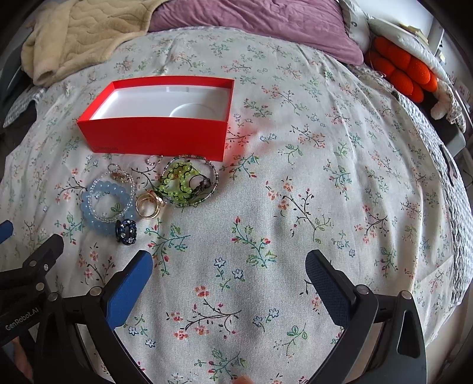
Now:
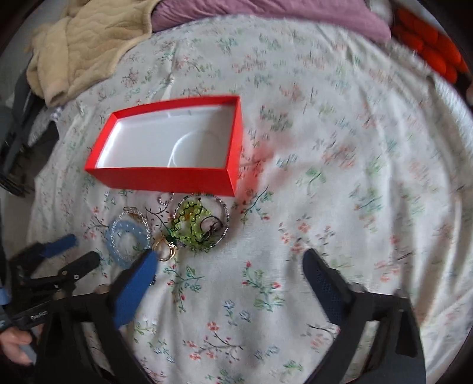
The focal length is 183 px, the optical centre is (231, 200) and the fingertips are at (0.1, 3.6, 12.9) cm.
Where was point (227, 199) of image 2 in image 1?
[215, 163]
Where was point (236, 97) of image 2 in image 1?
[231, 80]
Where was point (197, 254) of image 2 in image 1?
[185, 210]
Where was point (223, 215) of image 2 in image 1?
[212, 175]
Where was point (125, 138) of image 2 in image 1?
[121, 104]
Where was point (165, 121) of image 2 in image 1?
[164, 94]
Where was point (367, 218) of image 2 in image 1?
[341, 187]
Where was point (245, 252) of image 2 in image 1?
[234, 207]
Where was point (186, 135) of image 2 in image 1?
[183, 105]
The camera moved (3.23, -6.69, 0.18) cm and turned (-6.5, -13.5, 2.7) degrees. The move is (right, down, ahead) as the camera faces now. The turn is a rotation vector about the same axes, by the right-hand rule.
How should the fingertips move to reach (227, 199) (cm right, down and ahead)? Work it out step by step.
In image 1: (215, 163)
Lens distortion: small
With the camera's turn undone = (215, 163) rotated by (6.5, 13.5, -2.7) degrees = (256, 140)
Shift in y = 140 - 199 = -59 px
Pixels from centre = 140 - 200 = -60 px
Depth = (focal length * move down - pixels from centre * move ahead) / shift = (183 * (-6.69) - (-60) * 0.18) / (-59) = (-1224.27 - (-10.8)) / (-59) = -1213.47 / (-59) = 20.6 cm
Right of the camera = (x - centre x) * depth / focal length = (227 - 231) * 20.6 / 183 = -0.5 cm
Down from the camera = (y - centre y) * depth / focal length = (199 - 200) * 20.6 / 183 = -0.1 cm
Offset = (right, down, depth) - fingertips = (-0.5, -0.1, 20.6) - (0.1, 3.6, 12.9) = (-0.6, -3.7, 7.7) cm
Would the fingertips close on that exact spot? no
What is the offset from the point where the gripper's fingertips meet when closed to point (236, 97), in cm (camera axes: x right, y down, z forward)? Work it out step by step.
In image 1: (231, 80)
Lens distortion: too large to triangulate
Depth by eye: about 17.6 cm
Right of the camera: about 0.5 cm
Down from the camera: about -11.3 cm
Offset = (right, down, depth) - fingertips = (0.5, -11.3, 17.6) - (0.1, 3.6, 12.9) = (0.4, -14.9, 4.7) cm
Would the fingertips close on that exact spot? no
